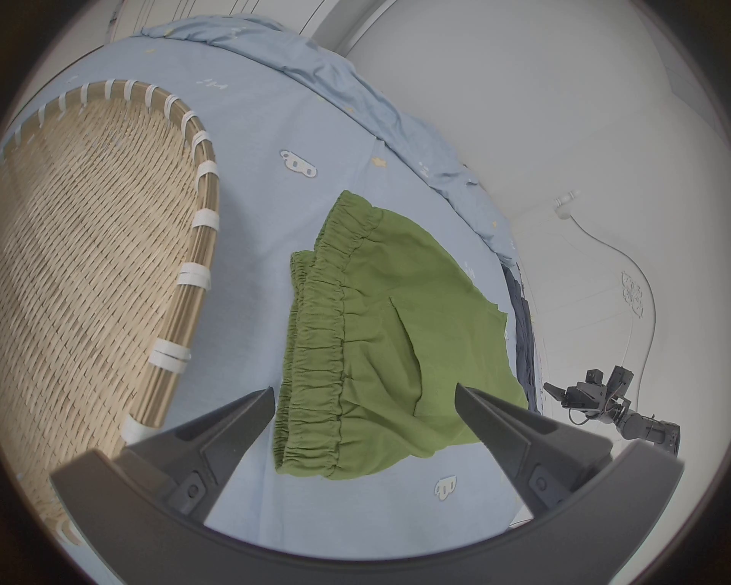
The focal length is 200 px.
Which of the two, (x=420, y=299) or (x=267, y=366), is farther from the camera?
(x=420, y=299)

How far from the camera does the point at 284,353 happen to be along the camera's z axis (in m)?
0.13

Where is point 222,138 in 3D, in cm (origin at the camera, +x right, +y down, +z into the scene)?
(-15.4, -16.6, 14.8)

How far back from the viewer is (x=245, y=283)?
12.9 centimetres

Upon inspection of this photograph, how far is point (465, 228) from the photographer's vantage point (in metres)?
0.53

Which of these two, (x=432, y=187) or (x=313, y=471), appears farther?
(x=432, y=187)

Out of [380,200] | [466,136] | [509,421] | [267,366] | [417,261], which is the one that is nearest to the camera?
[509,421]

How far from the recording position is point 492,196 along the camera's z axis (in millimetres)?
1397

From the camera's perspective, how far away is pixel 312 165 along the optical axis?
0.714ft

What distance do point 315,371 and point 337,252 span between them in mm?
79

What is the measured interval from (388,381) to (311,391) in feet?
0.18

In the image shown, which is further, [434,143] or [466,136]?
[466,136]

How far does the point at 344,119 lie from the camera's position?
32.9 centimetres

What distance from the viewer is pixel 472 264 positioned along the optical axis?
17.85 inches

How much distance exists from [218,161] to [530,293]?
4.276 feet

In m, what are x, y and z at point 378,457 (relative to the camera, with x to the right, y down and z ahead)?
(0.009, 0.110, 0.108)

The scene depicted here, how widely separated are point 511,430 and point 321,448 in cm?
9.8

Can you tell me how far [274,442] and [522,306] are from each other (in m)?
0.95

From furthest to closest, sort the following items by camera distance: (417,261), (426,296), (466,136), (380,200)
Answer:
1. (466,136)
2. (380,200)
3. (426,296)
4. (417,261)

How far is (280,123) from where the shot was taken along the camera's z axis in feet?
0.69

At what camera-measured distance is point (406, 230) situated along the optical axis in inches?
6.02

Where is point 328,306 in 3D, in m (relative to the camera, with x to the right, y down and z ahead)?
(-0.024, 0.009, 0.129)

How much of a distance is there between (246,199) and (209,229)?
103mm
